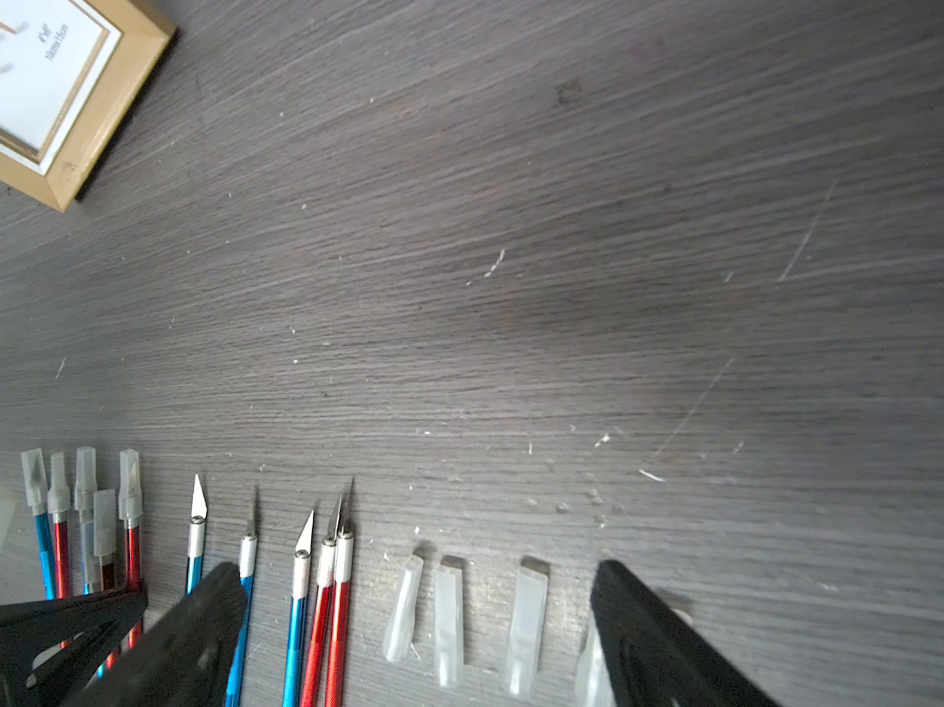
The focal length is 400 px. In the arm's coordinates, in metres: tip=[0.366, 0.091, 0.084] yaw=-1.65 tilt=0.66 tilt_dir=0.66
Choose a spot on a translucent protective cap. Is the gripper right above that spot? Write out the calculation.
Translucent protective cap: pixel (400, 626)
Where the gripper would land: (514, 489)
Error right in the image ≈ -0.049 m
Error up in the image ≈ -0.062 m
Image right, in the arm's axes = (cos(yaw), sin(yaw)) = (cos(-1.65), sin(-1.65)) = (-0.079, -0.997)
Image up, in the arm's axes = (-sin(yaw), cos(yaw)) = (0.997, -0.079)
Move = error right · image right + error up · image up = -0.049 · (-0.079, -0.997) + (-0.062) · (0.997, -0.079) = (-0.058, 0.054) m
New position = tip + move = (0.366, 0.091) + (-0.058, 0.054) = (0.308, 0.145) m
Distance to move = √((-0.058)² + 0.054²) = 0.079 m
Lined up (within 0.02 m)? 0.079 ≥ 0.02, so no
